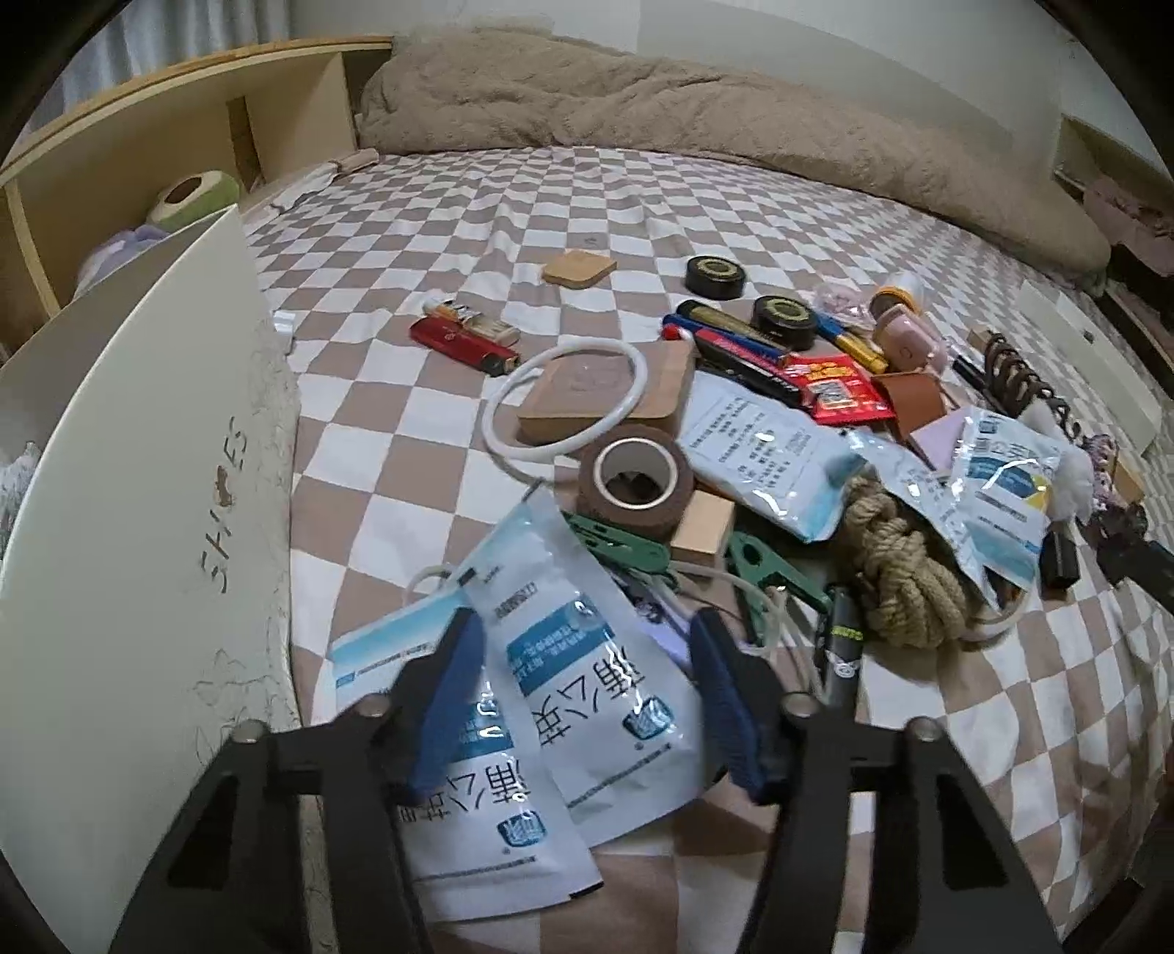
Input: Give three numbers, x, y, z, in centimetres: the position of the brown tape roll relative to the camera, with axes x right, y down, z forward.
Output: (1.9, -1.1, 16.9)
Input: Give the 3D coordinates of the red packet relative to the camera origin, in centimetres, with the axis convention x right, y down, z forward.
Output: (15.2, -6.6, 22.8)
Input: Assuming the axes x right, y down, z forward, what is the location of the red lighter in centimetres relative to the camera?
Output: (-9.1, -10.5, 25.3)
